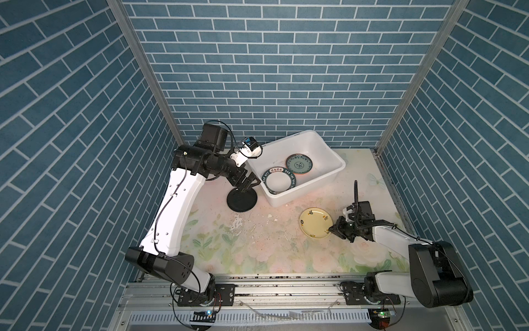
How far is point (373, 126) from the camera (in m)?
1.15
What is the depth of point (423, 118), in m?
0.91
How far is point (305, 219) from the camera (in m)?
0.94
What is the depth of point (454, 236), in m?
0.75
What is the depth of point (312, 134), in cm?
113.0
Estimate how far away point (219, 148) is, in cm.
54.6
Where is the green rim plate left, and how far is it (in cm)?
(277, 180), 106.8 cm
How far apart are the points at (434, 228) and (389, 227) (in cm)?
38.9
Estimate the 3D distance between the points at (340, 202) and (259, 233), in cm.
43.2
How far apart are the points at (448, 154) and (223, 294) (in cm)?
99.6
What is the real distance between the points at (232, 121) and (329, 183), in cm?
63.1
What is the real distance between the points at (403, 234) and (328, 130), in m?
0.73
